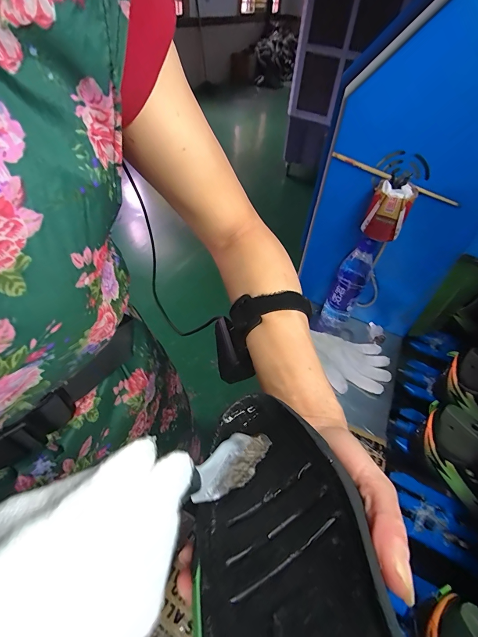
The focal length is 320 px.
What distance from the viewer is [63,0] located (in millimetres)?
140

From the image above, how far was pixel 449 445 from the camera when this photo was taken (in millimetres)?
520

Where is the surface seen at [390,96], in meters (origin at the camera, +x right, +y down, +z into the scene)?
(0.343, -0.502, 0.708)

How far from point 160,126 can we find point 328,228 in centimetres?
52.4

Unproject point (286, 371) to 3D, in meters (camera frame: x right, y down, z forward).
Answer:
(0.040, 0.043, 0.264)

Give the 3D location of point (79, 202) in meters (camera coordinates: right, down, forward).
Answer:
(-0.088, -0.065, 0.179)

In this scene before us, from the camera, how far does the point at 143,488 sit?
6.44 inches

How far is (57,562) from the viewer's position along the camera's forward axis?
13.1cm

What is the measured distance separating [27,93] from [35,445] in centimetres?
24.4

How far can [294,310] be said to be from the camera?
11.58 inches

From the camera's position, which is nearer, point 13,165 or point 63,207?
point 13,165

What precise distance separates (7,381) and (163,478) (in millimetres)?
103

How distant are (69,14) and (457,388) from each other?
2.451ft

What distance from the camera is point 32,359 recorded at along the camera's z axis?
0.18m

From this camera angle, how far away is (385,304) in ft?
2.40

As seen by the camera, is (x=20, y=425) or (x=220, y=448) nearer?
(x=220, y=448)

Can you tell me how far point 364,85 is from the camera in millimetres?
769

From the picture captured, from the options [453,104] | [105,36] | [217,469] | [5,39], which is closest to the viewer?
[5,39]

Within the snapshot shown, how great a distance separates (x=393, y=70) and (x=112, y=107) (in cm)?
76.5

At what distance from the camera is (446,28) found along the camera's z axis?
0.54 meters

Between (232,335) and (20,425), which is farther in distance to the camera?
(232,335)

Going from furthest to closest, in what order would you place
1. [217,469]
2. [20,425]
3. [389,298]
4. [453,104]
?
[389,298], [453,104], [20,425], [217,469]

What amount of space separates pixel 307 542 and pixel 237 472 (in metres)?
0.06
